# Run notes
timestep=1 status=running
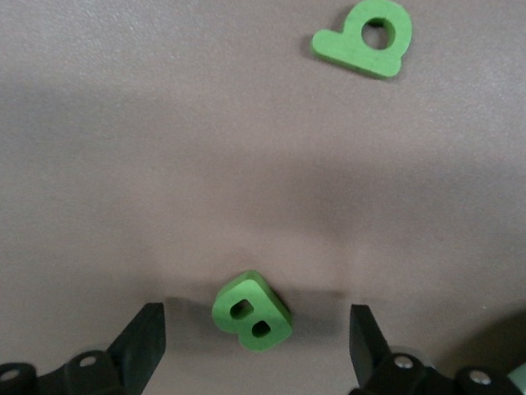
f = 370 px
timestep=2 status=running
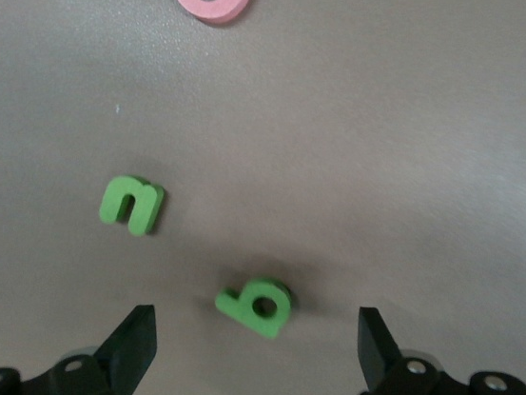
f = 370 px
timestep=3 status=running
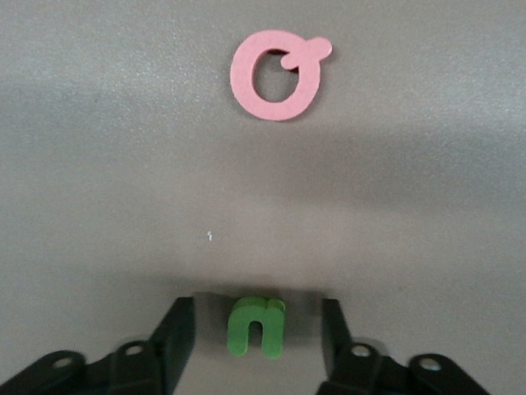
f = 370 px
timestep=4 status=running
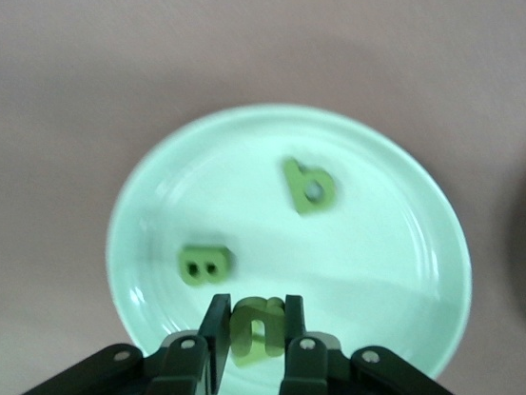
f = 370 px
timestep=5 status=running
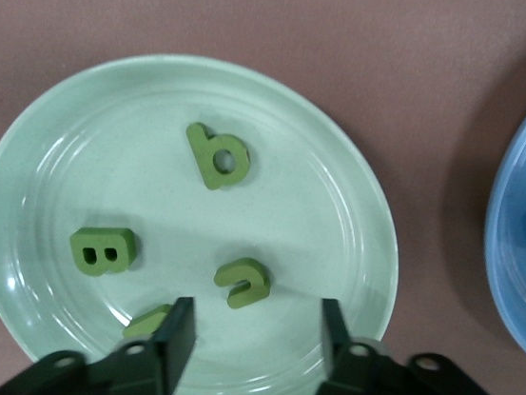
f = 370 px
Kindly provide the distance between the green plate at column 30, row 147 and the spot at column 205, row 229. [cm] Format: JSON {"value_cm": 8.7}
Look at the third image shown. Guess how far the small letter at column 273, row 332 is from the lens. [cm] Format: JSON {"value_cm": 15.4}
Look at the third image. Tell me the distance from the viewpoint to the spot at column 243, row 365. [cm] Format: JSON {"value_cm": 16.9}
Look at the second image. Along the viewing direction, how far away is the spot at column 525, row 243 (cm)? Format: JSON {"value_cm": 15.9}
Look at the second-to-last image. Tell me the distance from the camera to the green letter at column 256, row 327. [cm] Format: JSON {"value_cm": 15.2}
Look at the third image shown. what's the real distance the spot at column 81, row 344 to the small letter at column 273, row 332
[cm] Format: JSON {"value_cm": 9.0}
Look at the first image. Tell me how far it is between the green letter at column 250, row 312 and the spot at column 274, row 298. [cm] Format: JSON {"value_cm": 1.1}
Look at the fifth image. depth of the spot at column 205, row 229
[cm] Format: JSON {"value_cm": 19.2}
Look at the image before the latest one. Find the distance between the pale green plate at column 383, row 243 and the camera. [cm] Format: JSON {"value_cm": 20.6}
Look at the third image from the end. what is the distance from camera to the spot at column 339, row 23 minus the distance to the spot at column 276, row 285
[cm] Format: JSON {"value_cm": -2.4}
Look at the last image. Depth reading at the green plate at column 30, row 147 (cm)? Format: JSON {"value_cm": 16.9}
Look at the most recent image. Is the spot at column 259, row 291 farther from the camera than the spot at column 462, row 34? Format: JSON {"value": true}
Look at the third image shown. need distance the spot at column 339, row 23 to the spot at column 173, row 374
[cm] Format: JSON {"value_cm": 14.1}
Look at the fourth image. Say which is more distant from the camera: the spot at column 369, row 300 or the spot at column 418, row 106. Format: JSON {"value": "spot at column 369, row 300"}
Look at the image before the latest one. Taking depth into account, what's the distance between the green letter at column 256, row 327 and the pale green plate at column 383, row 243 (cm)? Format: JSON {"value_cm": 9.2}
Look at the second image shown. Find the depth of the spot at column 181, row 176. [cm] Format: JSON {"value_cm": 17.2}
